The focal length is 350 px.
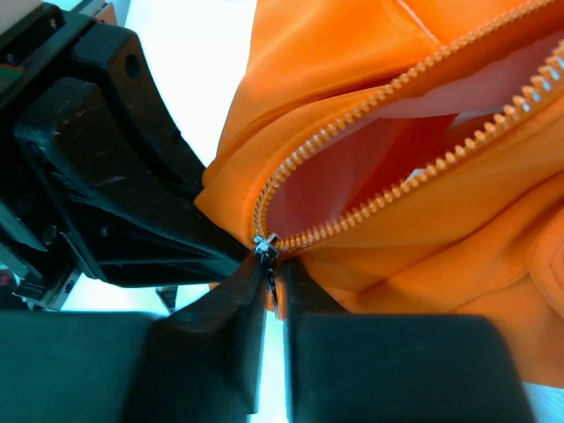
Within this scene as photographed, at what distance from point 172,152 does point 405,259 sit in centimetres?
9.8

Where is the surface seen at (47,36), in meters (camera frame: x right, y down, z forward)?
(-0.072, -0.051, 0.101)

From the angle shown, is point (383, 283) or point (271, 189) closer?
point (271, 189)

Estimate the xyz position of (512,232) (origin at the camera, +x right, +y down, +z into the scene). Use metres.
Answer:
(0.074, 0.008, 0.113)

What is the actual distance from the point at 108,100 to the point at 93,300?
660mm

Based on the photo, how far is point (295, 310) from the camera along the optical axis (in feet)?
0.252

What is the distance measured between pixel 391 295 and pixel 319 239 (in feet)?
0.145

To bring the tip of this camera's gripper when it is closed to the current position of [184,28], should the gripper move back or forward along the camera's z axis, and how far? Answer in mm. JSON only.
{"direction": "forward", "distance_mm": 326}

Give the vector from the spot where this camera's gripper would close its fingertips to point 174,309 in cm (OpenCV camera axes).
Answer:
(-15.9, 12.4, 34.0)

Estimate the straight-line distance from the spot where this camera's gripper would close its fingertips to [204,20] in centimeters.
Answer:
41.2

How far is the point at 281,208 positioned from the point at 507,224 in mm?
77

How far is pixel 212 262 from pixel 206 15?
0.410 metres

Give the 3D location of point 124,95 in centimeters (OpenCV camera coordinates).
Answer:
(-5.3, -3.7, 11.1)

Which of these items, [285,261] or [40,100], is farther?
[285,261]

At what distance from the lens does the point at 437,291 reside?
126 millimetres

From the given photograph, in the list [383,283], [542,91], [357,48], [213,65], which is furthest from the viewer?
[213,65]

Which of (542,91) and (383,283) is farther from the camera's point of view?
(383,283)

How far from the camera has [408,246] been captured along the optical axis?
125 mm

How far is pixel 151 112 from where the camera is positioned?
125mm

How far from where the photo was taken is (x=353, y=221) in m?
0.110

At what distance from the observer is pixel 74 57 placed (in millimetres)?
99

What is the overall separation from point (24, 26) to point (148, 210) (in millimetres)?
63

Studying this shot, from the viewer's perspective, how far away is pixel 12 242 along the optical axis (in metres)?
0.117

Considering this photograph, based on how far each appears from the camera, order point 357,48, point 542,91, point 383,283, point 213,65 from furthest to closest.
point 213,65, point 383,283, point 357,48, point 542,91

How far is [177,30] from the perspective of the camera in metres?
0.487

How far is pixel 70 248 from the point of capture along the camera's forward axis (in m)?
0.133

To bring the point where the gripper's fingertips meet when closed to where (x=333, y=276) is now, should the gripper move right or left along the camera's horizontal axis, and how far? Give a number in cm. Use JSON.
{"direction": "right", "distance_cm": 2.3}
